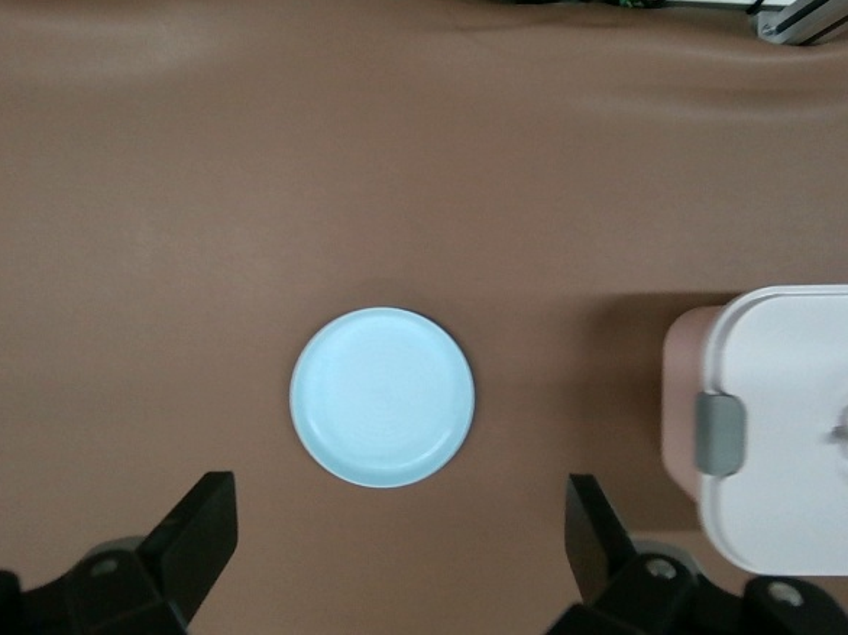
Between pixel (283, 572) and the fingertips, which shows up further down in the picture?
pixel (283, 572)
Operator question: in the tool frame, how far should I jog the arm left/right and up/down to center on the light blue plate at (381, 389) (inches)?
left by 1.9 inches / down by 3.0 inches
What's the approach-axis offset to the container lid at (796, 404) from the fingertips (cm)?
~28.1 centimeters
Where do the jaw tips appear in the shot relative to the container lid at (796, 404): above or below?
below
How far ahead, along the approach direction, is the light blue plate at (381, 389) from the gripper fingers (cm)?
~42.0 centimeters
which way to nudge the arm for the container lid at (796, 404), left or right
right
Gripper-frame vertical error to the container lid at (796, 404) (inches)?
down by 2.0 inches
